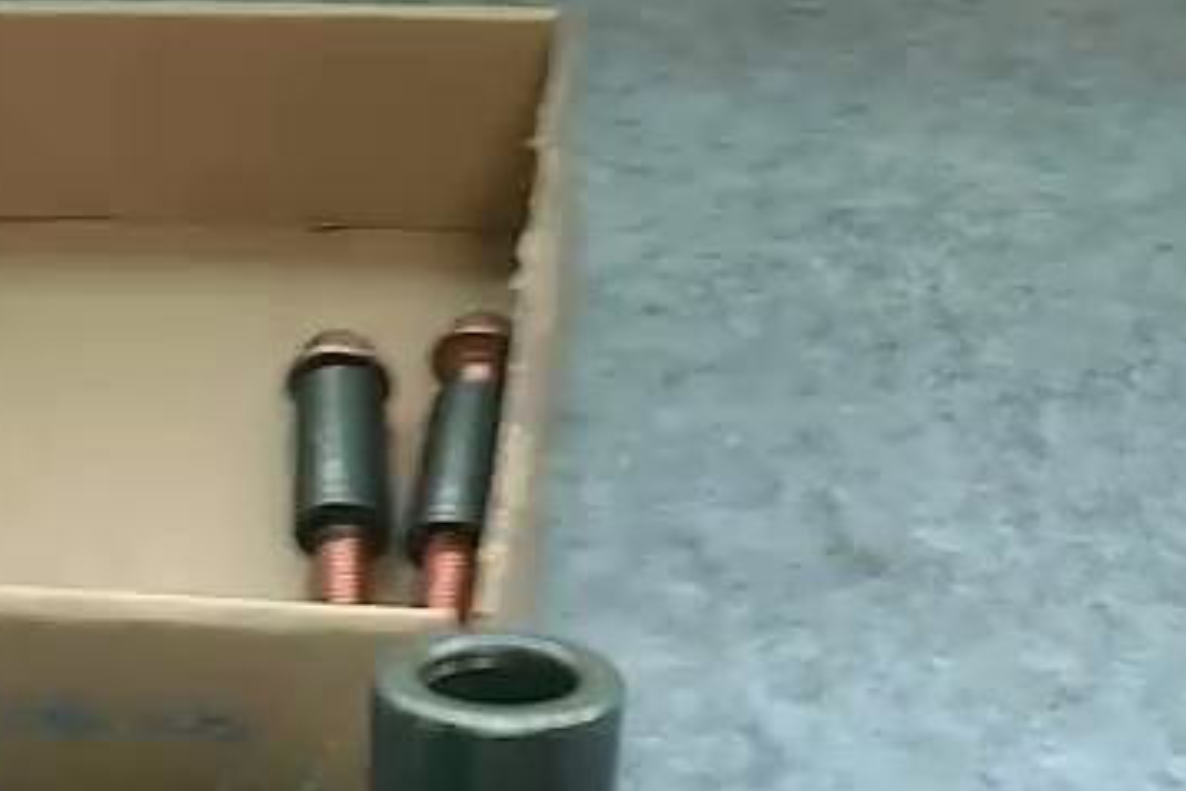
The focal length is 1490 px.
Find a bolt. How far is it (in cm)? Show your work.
Position in the image: (340, 380)
Opposite edges: (292, 469), (385, 467)
Span in pixels = √((385 − 292)² + (469 − 467)²) = 93 px
True span ≈ 1.7 cm
Distance from the camera = focal length × true span / span in pixels = 1490 × 1.7 / 93 = 27.2 cm
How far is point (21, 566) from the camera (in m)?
0.272
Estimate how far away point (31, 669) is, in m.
0.211
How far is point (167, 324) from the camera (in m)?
0.312
